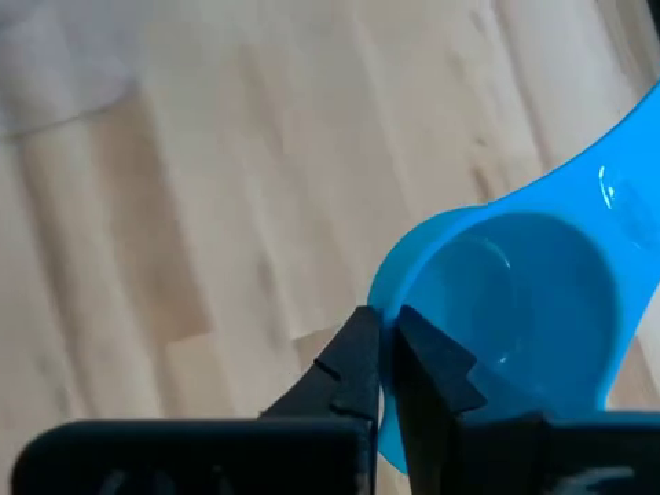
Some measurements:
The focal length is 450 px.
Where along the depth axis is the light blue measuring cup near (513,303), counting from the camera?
12 cm
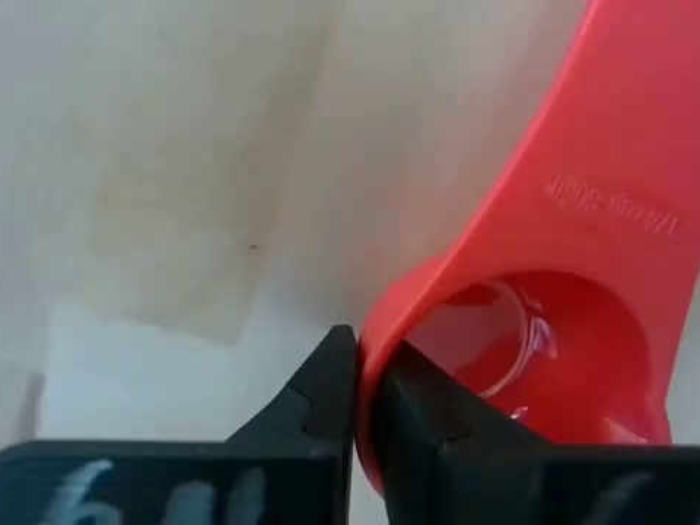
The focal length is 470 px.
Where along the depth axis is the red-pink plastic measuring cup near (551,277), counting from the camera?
11 cm
